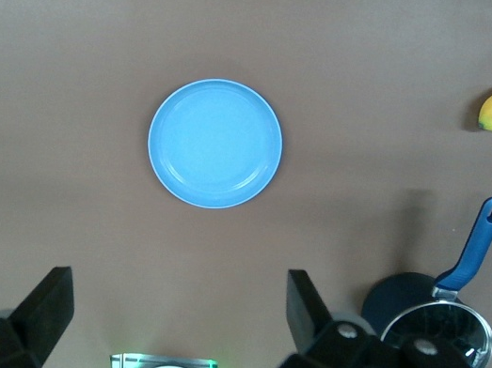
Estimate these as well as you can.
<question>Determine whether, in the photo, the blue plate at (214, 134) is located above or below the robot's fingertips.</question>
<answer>Above.</answer>
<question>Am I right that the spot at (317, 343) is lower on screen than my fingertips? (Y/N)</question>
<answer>Y.</answer>
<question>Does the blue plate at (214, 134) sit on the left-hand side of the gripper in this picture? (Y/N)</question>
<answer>N.</answer>
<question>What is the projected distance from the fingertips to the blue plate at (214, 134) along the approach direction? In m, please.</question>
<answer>0.402</answer>
